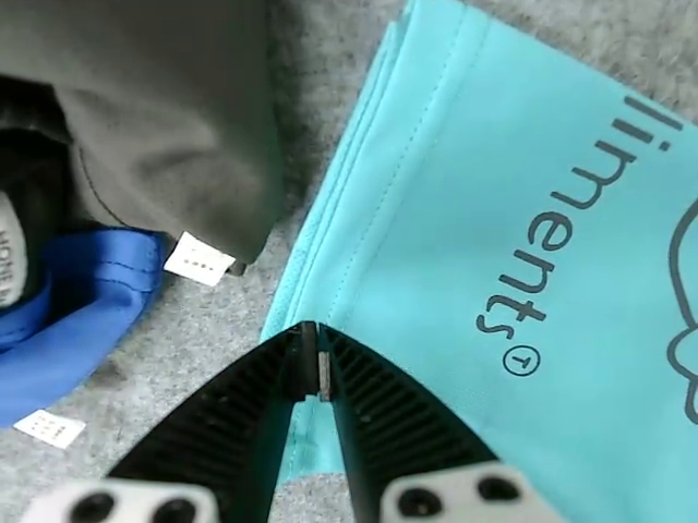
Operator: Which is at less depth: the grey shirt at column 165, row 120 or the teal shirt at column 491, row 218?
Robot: the grey shirt
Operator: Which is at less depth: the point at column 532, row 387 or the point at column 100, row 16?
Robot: the point at column 100, row 16
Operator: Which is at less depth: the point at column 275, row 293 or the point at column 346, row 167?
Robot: the point at column 346, row 167
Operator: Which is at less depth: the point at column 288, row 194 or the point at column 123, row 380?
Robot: the point at column 288, row 194
